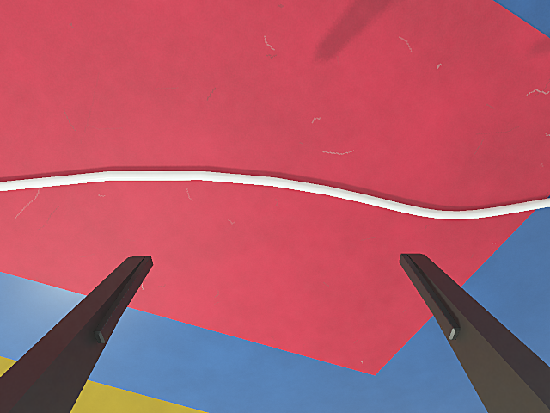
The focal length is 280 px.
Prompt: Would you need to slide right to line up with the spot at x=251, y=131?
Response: no

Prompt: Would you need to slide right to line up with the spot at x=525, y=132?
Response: yes

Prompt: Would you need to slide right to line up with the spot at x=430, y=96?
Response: yes

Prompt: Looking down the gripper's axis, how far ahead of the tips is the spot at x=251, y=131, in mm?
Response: Around 86 mm forward.

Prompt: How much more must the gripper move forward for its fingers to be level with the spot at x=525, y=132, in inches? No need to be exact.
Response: Approx. 3 in.

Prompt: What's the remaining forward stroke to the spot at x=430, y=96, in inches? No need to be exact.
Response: Approx. 3 in.

